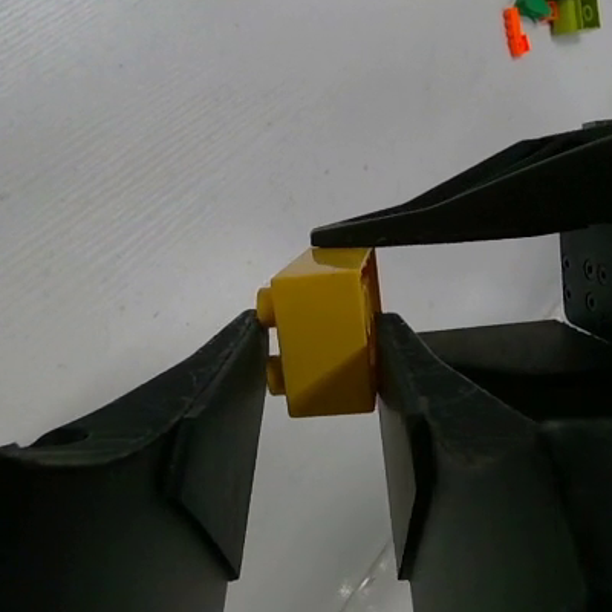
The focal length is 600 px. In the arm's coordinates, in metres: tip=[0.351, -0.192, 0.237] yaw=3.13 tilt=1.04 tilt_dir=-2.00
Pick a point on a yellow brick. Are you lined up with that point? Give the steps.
Yellow brick: pixel (329, 326)
Spot straight below the gripper: (104, 292)
Offset right in the picture ~ -0.010 m (as if seen from straight overhead; perspective puts the point's pixel right of the landing spot)
Offset up in the picture ~ 0.002 m
Picture right, in the arm's axes = (cos(yaw), sin(yaw)) = (cos(3.13), sin(3.13)) = (-1.000, 0.012)
Picture up, in the arm's axes = (-sin(yaw), cos(yaw)) = (-0.012, -1.000)
Move = offset right * picture right + offset up * picture up = -0.010 * (-1.000, 0.012) + 0.002 * (-0.012, -1.000) = (0.010, -0.002) m
New position = tip + move = (0.351, -0.192) + (0.010, -0.002) = (0.361, -0.194) m
Distance to move = sqrt(0.010**2 + (-0.002)**2) = 0.010 m
Lined up (within 0.02 m)? 0.010 < 0.02, so yes
